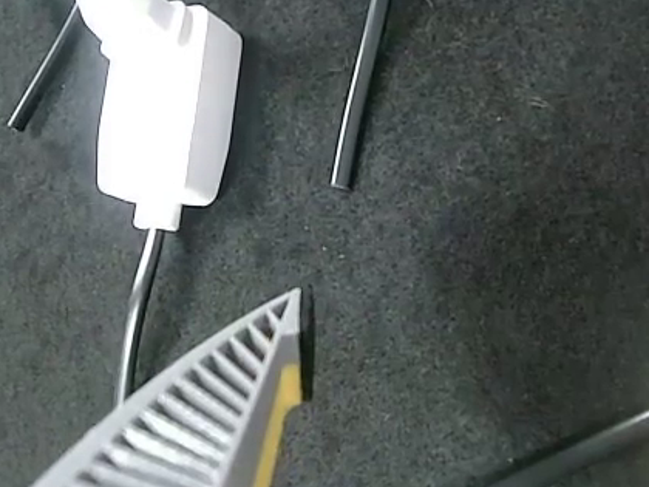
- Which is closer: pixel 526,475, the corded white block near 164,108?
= pixel 526,475
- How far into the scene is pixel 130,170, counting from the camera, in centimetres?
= 20.6
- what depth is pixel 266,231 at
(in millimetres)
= 194
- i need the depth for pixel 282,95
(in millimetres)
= 196
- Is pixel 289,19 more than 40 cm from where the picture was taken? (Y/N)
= N
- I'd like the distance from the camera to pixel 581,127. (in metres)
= 0.160
